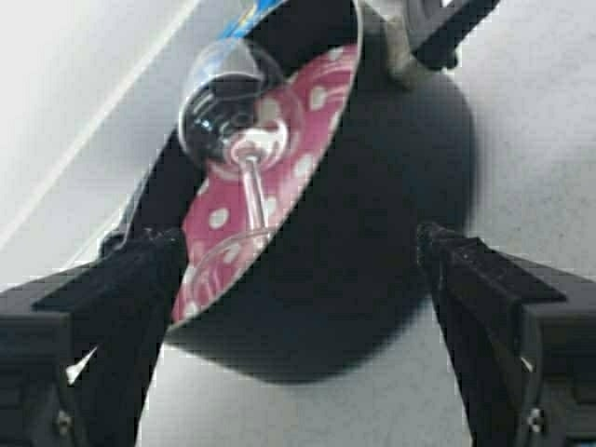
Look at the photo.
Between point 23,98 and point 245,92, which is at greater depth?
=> point 23,98
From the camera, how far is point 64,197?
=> ~81.4 centimeters
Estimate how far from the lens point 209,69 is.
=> ~37.0 centimeters
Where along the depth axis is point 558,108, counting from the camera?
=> ~29.3 centimeters
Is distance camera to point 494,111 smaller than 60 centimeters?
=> yes
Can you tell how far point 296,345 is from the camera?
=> ~30.4 centimeters
